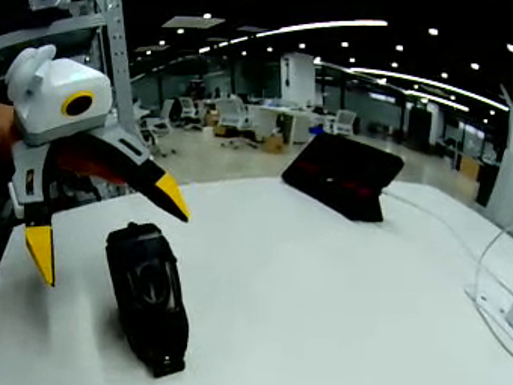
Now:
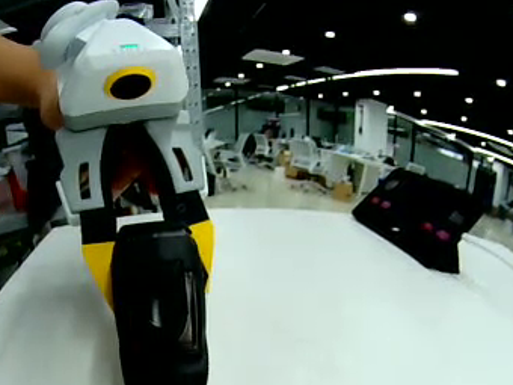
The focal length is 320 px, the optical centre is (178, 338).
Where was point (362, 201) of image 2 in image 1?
[291, 164]
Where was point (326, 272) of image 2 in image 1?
[261, 236]
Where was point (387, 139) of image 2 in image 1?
[315, 89]
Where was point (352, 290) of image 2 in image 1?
[284, 249]
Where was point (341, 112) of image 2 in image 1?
[267, 66]
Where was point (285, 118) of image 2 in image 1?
[209, 78]
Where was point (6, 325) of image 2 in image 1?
[6, 322]
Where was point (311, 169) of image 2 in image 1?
[240, 126]
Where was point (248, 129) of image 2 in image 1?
[172, 94]
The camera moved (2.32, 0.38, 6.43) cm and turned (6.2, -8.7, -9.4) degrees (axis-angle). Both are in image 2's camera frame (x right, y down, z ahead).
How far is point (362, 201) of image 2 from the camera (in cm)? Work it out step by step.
In image 1: (291, 164)
Lens distortion: too large to triangulate
Estimated depth ≈ 45.4 cm
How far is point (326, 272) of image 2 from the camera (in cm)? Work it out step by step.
In image 1: (261, 236)
Lens distortion: too large to triangulate
Estimated depth ≈ 29.1 cm
